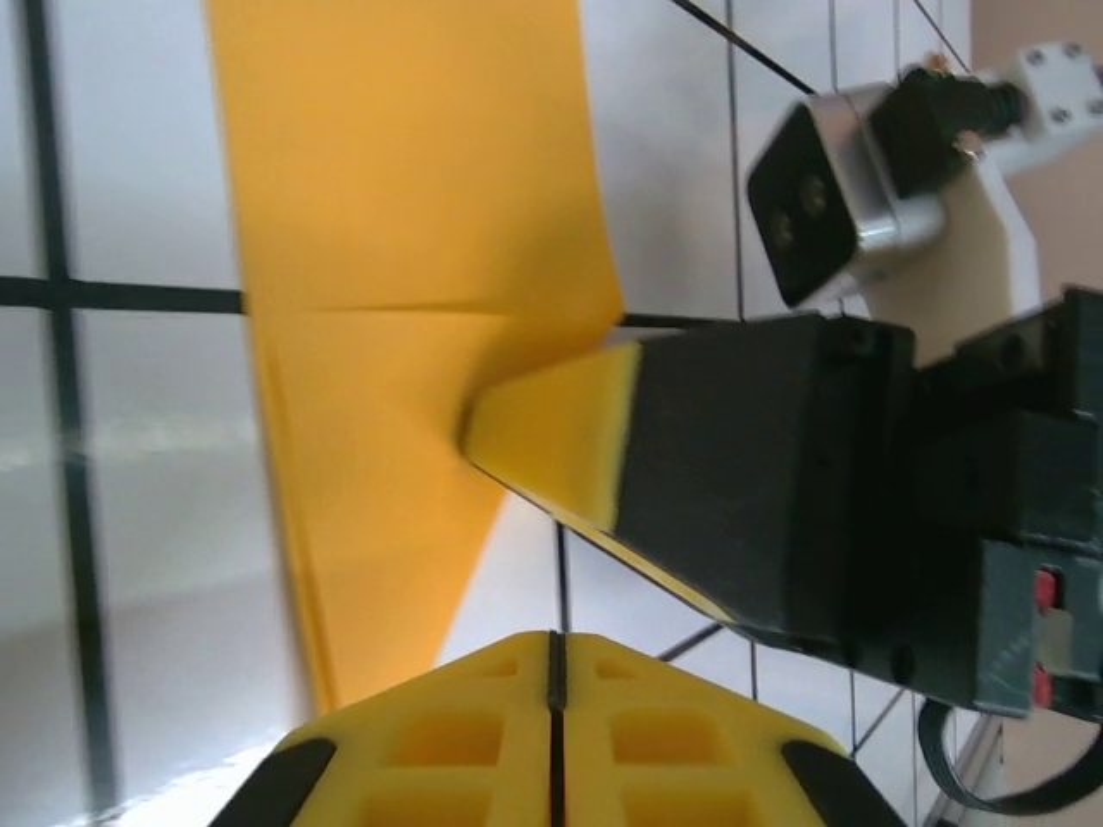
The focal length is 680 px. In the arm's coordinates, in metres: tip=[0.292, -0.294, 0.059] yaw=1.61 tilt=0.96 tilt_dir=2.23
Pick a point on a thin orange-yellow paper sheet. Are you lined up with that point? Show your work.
Thin orange-yellow paper sheet: pixel (426, 262)
Spot straight below the gripper: (355, 608)
Offset right in the image ≈ 0.015 m
Offset up in the image ≈ 0.067 m
Image right, in the arm's axes = (cos(yaw), sin(yaw)) = (cos(1.61), sin(1.61)) = (-0.039, 0.999)
Image up, in the arm's axes = (-sin(yaw), cos(yaw)) = (-0.999, -0.039)
Move = offset right × image right + offset up × image up = 0.015 × (-0.039, 0.999) + 0.067 × (-0.999, -0.039) = (-0.068, 0.012) m
Target = tip + move = (0.292, -0.294) + (-0.068, 0.012) = (0.224, -0.282) m
Distance to move = √((-0.068)² + 0.012²) = 0.069 m
Lined up (within 0.02 m)? 0.069 ≥ 0.02, so no
